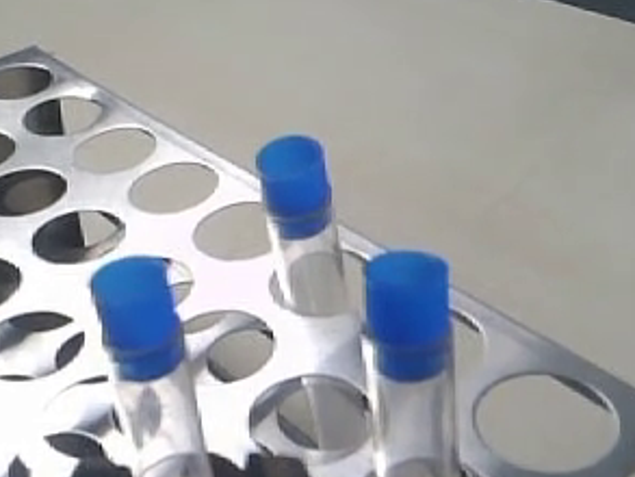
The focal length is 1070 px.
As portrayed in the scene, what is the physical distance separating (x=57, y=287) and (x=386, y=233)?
0.573ft

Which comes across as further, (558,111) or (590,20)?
(590,20)

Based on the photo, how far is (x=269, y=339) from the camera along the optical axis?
0.205 meters

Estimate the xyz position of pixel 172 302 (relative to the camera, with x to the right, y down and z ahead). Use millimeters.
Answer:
(-21, 9, 152)

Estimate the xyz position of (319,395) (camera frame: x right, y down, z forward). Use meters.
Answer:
(0.000, 0.027, 0.186)

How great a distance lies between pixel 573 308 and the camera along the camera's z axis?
1.098 feet

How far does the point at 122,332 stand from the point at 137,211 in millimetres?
92

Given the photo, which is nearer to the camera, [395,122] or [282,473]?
[282,473]

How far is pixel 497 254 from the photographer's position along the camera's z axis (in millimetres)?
359

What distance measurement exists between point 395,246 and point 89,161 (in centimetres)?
13.3

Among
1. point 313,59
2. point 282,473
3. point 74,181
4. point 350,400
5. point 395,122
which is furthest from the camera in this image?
point 313,59

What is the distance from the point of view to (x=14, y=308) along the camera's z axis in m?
0.210

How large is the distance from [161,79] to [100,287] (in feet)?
1.128

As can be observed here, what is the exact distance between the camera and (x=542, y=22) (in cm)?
50.7

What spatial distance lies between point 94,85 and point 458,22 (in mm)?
262

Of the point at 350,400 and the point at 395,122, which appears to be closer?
the point at 350,400

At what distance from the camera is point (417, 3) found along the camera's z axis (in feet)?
1.754

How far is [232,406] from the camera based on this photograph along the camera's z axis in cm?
18.5

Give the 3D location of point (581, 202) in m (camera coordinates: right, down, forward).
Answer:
(0.090, -0.012, 0.382)

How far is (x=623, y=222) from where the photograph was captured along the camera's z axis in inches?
14.66

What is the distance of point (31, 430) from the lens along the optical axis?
181mm

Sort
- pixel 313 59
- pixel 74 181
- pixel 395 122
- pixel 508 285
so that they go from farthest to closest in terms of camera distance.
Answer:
pixel 313 59, pixel 395 122, pixel 508 285, pixel 74 181

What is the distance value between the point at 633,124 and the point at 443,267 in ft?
0.982
